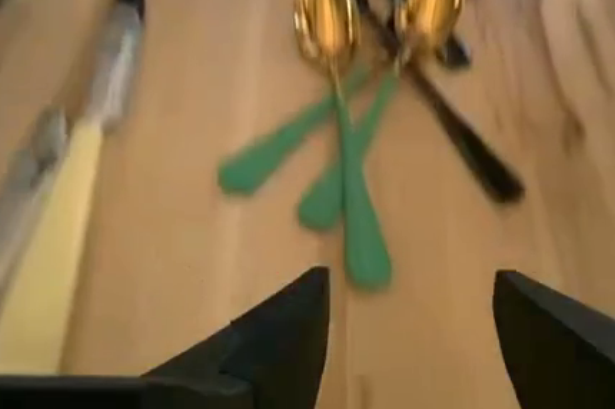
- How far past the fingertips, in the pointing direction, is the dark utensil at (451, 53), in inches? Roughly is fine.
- In the gripper's forward direction, the gap from the tips to the dark utensil at (451, 53) measures 8 in.
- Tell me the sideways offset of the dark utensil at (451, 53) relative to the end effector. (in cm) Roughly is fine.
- The side offset from the fingertips to the dark utensil at (451, 53) works out to 4 cm right.
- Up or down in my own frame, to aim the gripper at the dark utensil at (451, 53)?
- For pointing at the dark utensil at (451, 53), the required vertical shift in gripper coordinates is up.
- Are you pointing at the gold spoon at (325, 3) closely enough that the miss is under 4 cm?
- no
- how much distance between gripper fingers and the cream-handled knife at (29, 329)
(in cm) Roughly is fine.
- The cream-handled knife at (29, 329) sits 14 cm from the gripper's fingertips.
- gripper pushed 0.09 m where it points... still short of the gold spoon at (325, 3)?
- yes
